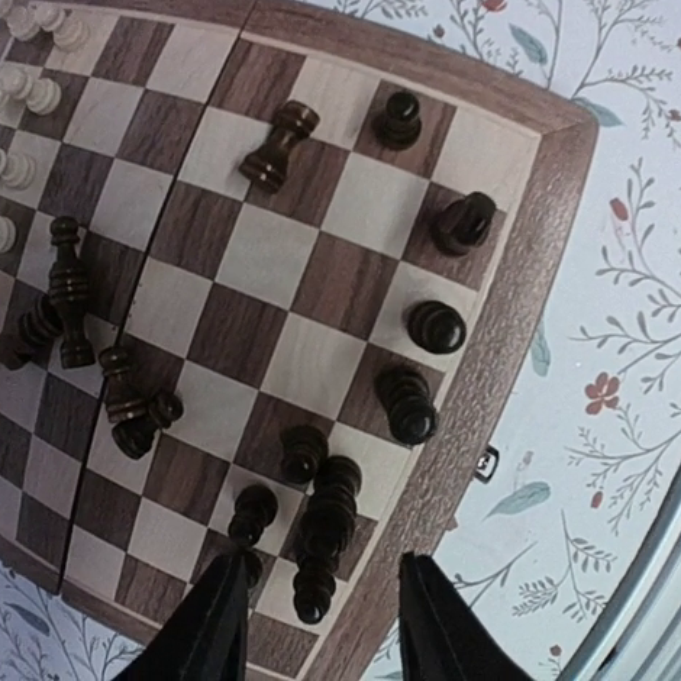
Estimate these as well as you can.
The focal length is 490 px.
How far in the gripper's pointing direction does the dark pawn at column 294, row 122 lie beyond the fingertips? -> 4.3 in
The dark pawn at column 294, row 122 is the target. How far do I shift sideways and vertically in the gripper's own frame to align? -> 0.4 in left / 3.2 in up
